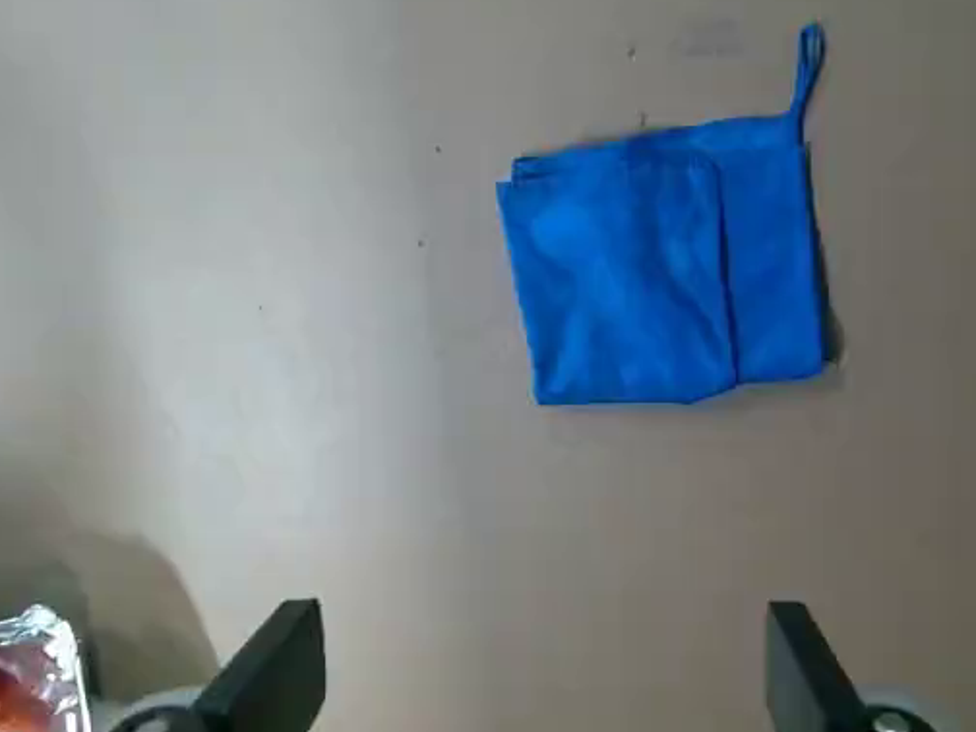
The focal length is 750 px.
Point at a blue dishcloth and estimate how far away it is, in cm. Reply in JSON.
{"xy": [665, 260], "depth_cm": 41.7}
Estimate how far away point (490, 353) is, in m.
0.456
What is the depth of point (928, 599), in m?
0.453
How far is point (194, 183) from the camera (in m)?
0.458
